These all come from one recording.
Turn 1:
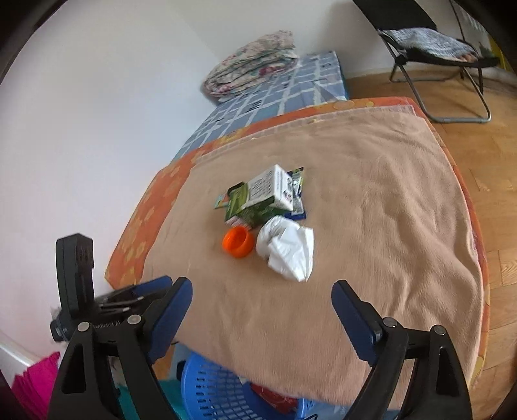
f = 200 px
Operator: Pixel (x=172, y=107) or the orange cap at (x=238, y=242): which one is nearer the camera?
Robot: the orange cap at (x=238, y=242)
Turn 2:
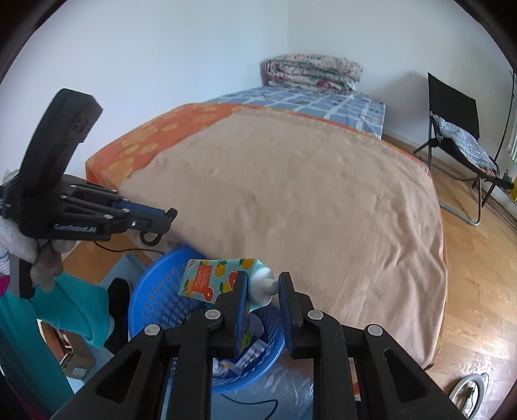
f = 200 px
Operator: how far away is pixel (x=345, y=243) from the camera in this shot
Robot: 26.1 cm
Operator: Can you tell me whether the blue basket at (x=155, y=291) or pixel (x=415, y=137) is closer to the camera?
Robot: the blue basket at (x=155, y=291)
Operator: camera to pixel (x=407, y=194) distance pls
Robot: 33.3 cm
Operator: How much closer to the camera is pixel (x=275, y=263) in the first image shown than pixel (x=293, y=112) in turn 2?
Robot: 45.2 cm
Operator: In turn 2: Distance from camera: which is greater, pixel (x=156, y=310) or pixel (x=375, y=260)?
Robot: pixel (x=156, y=310)
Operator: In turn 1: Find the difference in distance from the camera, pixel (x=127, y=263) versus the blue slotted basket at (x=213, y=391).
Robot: 26.0 cm
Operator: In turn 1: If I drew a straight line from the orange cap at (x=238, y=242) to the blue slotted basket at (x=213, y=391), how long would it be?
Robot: 35.7 cm
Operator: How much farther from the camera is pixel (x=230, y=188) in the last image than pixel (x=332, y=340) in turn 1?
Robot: 15.8 cm
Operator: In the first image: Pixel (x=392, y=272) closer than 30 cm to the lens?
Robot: yep
